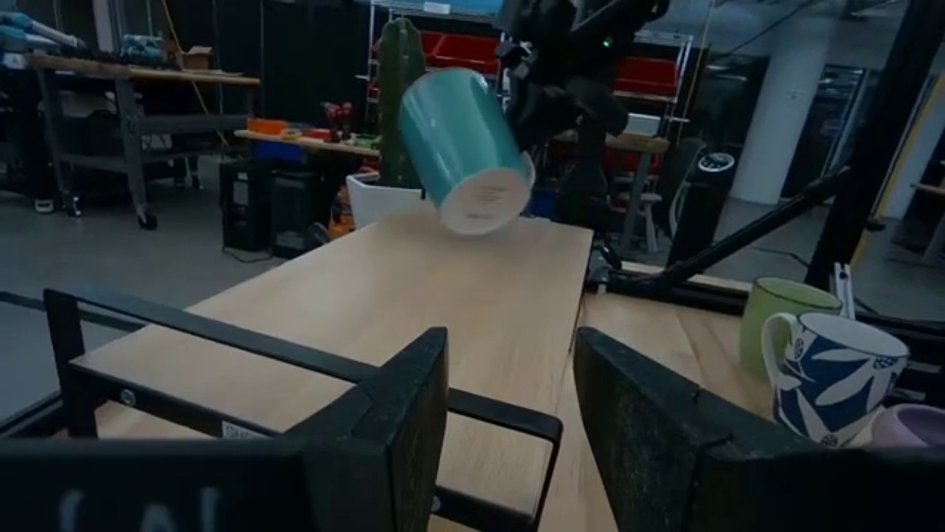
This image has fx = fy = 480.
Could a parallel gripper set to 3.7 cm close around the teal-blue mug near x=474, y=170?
no
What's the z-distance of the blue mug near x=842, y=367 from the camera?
approximately 40.5 cm
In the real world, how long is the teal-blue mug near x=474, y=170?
approximately 14.4 cm
